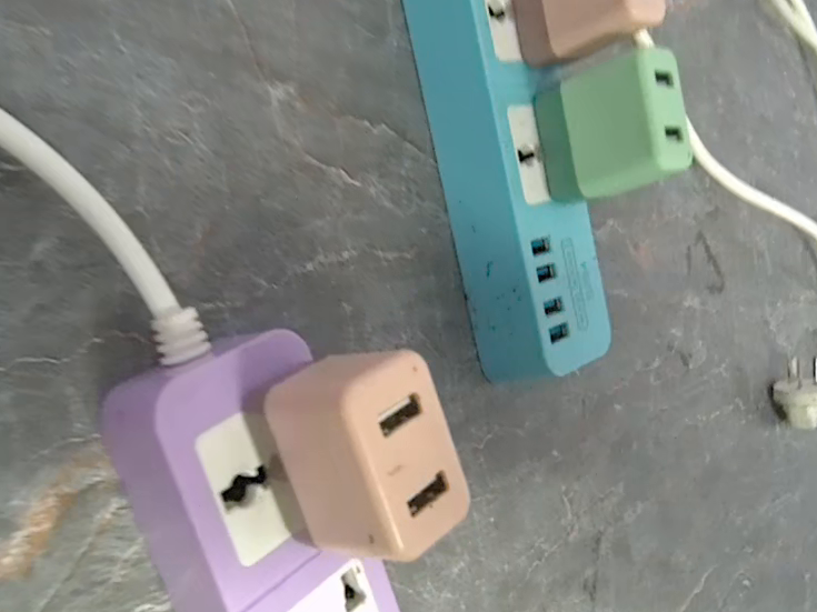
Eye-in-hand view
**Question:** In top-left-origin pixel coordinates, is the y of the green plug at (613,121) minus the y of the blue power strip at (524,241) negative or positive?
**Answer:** negative

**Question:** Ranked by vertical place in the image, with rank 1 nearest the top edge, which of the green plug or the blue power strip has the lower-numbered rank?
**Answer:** the green plug

